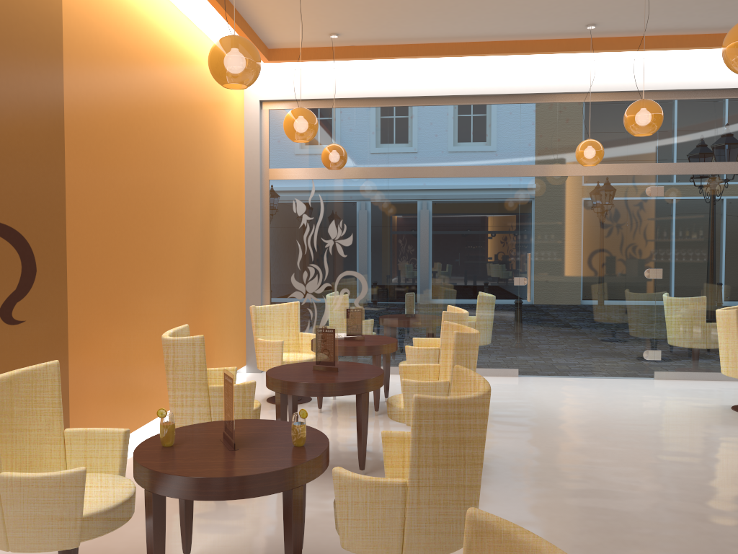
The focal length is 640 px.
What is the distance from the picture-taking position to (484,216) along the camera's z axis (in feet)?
26.2

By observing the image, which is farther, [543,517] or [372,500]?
[543,517]

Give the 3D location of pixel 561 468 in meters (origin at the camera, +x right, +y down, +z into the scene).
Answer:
(1.39, 1.38, 4.61)

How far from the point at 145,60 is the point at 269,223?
317 cm

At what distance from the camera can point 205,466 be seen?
8.60 feet

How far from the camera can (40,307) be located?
3.98m

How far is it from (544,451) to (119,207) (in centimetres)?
382

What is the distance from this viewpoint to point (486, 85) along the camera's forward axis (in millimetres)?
7850

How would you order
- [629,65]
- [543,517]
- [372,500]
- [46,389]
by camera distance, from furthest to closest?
1. [629,65]
2. [543,517]
3. [46,389]
4. [372,500]

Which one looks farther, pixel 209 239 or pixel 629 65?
pixel 629 65

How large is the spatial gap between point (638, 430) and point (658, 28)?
4.35 m

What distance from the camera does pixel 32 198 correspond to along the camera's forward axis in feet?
12.8

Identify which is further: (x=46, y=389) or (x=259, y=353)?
(x=259, y=353)

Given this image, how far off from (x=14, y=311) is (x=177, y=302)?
2.38 meters

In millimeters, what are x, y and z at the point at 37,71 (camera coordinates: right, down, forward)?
(-2041, -1268, 3938)

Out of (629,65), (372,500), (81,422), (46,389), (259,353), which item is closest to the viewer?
(372,500)

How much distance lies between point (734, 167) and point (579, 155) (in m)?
2.26

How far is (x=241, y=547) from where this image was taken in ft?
11.1

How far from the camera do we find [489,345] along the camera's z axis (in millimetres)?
8047

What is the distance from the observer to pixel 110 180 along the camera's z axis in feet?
15.8

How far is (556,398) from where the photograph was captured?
6.83 meters

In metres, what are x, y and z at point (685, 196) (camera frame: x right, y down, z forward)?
(3.84, -0.97, 7.74)

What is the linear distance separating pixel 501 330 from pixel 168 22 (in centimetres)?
510
